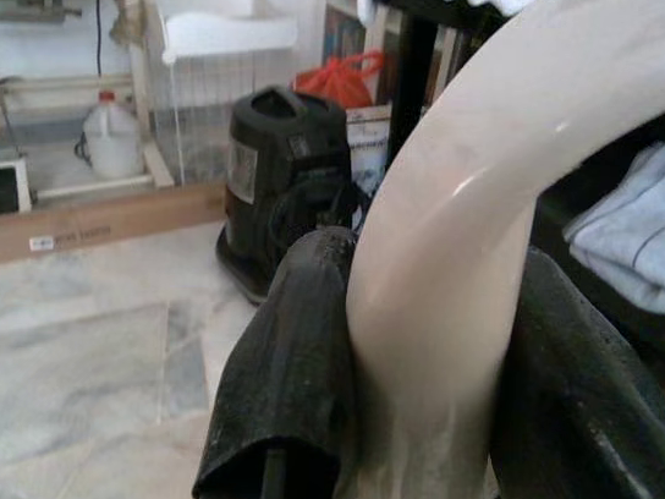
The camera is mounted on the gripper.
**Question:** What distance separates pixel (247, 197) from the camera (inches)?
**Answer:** 40.4 in

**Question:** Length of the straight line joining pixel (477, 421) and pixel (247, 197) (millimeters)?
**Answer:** 989 mm

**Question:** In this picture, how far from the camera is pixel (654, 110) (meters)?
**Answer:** 0.064 m

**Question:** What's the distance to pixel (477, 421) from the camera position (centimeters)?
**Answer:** 6.5 cm

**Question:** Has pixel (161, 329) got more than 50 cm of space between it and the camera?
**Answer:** yes

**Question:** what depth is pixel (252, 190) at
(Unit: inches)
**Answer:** 39.6 in

